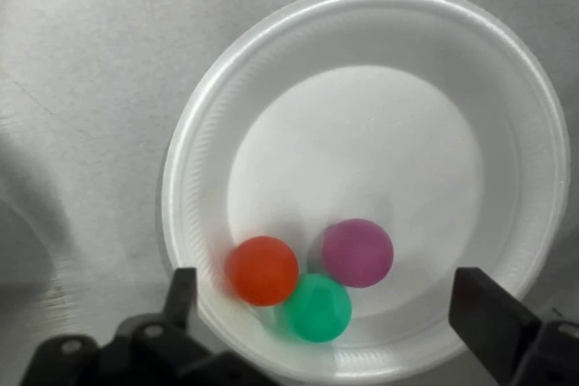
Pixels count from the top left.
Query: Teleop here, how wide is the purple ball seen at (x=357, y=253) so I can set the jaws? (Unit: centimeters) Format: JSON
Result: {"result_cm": 3.9}
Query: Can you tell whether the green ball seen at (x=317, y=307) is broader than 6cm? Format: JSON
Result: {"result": false}
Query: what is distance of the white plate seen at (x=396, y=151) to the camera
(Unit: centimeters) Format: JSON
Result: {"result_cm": 27.3}
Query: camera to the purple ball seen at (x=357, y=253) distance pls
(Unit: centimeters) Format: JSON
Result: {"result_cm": 25.4}
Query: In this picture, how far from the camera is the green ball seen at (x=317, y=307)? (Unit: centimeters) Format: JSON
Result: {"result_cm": 25.6}
